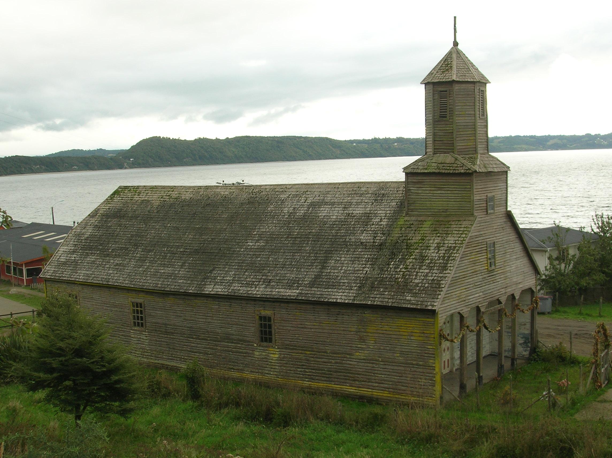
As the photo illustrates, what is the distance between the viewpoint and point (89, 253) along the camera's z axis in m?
28.5

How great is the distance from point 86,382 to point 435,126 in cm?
1465

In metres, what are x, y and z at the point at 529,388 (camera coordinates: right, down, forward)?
(7.85, 5.60, 21.98)

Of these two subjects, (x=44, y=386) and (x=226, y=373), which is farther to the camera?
(x=226, y=373)

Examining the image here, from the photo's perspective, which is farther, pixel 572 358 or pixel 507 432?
pixel 572 358

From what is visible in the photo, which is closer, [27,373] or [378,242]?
[27,373]

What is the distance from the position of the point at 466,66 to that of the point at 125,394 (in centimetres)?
1619

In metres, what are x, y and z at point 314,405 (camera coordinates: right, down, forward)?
(0.28, 5.49, 19.52)

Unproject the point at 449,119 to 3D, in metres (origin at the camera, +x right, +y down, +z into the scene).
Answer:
(5.22, -3.98, 22.83)

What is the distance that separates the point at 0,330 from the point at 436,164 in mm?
22931

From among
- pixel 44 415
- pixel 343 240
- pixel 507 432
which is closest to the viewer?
pixel 507 432

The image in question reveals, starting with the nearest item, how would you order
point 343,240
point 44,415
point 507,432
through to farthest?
point 507,432 < point 44,415 < point 343,240

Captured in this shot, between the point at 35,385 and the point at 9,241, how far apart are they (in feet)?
148

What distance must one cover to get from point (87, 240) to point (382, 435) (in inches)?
700

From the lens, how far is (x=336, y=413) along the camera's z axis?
19.2m

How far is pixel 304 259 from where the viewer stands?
23.4 m

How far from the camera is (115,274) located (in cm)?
2677

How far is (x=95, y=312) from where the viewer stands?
27484mm

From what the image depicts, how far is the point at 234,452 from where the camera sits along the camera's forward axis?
16609 mm

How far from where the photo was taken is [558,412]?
61.9 feet

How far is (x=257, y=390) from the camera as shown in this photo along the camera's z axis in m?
21.2

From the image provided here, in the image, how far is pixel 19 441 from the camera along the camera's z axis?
14.7 m

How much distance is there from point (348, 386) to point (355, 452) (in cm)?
492
